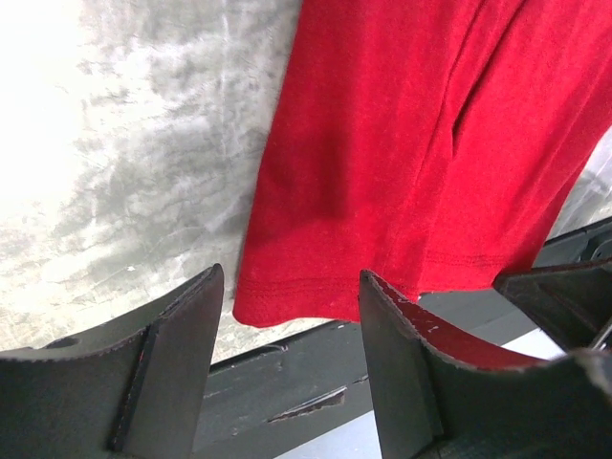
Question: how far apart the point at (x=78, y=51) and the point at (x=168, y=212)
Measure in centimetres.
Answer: approximately 6.6 centimetres

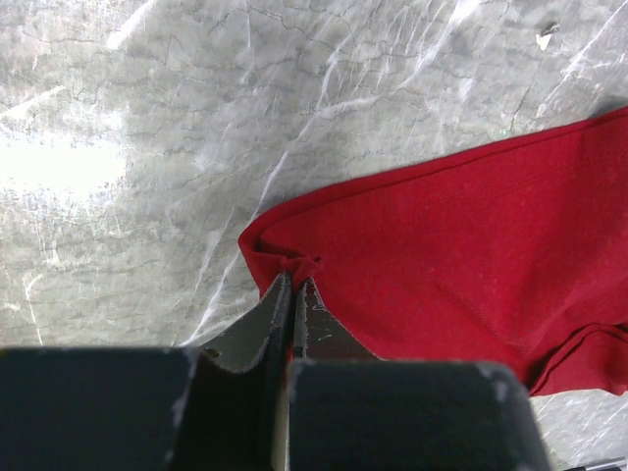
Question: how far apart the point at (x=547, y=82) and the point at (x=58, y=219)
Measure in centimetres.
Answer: approximately 24.6 centimetres

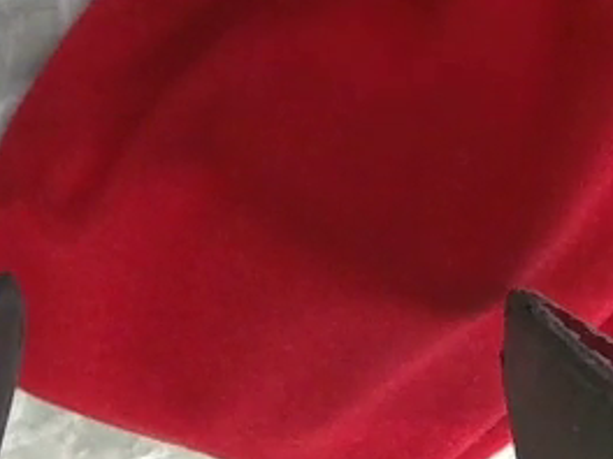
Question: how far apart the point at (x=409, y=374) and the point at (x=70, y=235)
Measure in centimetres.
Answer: approximately 6.6 centimetres

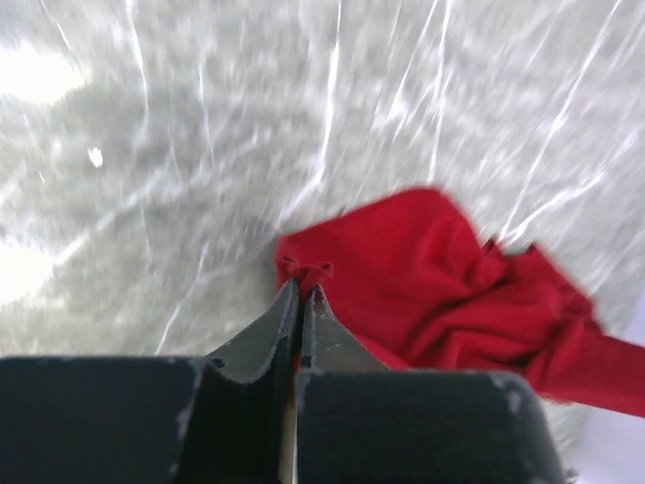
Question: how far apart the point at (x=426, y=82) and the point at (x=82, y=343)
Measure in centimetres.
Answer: approximately 31.5 centimetres

